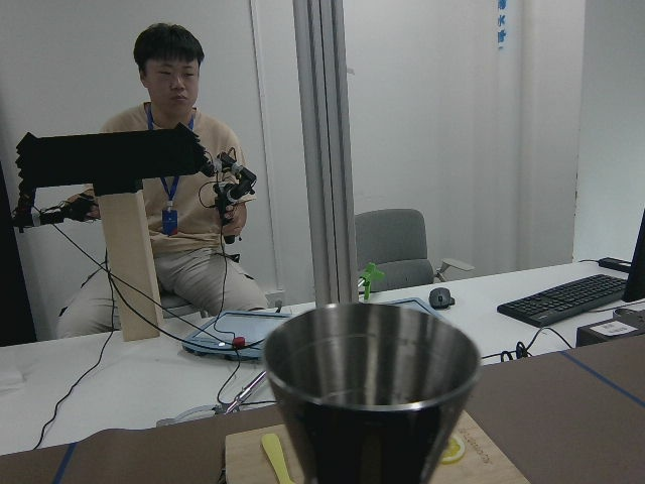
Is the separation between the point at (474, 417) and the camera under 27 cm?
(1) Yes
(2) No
2
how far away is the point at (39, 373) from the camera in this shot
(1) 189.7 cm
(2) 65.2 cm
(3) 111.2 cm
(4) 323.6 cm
3
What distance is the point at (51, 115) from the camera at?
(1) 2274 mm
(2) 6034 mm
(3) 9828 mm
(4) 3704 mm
1
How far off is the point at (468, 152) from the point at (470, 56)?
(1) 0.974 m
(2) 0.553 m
2
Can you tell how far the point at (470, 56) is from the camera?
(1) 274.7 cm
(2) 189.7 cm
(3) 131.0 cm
1
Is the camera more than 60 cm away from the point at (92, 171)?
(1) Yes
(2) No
1
